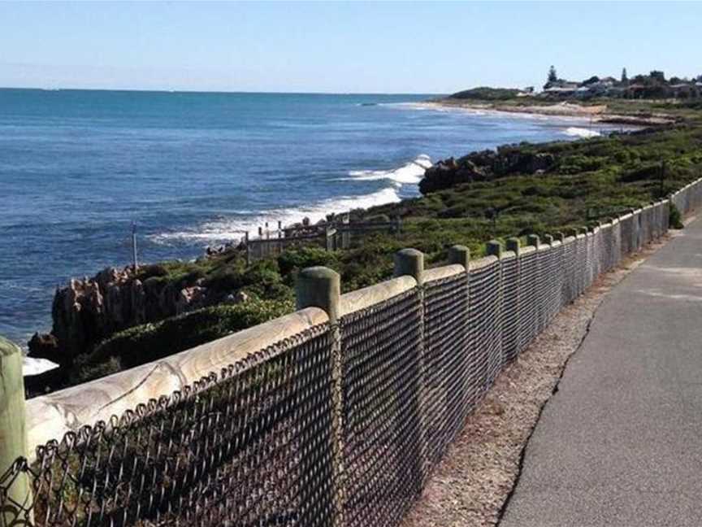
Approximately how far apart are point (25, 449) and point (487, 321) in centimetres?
675

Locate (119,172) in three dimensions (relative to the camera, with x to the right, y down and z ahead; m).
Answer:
(-17.97, -7.08, 77.12)

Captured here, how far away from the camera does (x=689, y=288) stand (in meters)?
17.4

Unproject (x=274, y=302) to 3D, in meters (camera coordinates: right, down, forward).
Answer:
(-1.20, 0.61, 15.52)

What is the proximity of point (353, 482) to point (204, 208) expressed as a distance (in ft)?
170

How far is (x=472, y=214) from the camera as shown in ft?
125

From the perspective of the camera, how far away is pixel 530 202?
37.8 m

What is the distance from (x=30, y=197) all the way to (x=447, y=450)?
57125 mm

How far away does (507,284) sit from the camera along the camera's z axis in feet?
31.9

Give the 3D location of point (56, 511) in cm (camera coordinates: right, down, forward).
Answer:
(-73, 62, 247)

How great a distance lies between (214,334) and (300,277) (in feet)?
29.9

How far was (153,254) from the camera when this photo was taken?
40.2 m

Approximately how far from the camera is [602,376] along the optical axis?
9.91 metres

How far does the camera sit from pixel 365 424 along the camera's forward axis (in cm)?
509

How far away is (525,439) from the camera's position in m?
7.68

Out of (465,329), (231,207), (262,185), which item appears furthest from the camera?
(262,185)

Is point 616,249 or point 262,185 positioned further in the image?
point 262,185

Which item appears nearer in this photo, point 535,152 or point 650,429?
point 650,429

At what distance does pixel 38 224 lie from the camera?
48.4 meters

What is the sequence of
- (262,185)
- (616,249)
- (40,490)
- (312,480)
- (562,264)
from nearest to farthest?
(40,490), (312,480), (562,264), (616,249), (262,185)

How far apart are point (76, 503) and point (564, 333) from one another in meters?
10.4

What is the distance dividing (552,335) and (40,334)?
17.8 meters

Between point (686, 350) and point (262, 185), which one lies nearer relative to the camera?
point (686, 350)
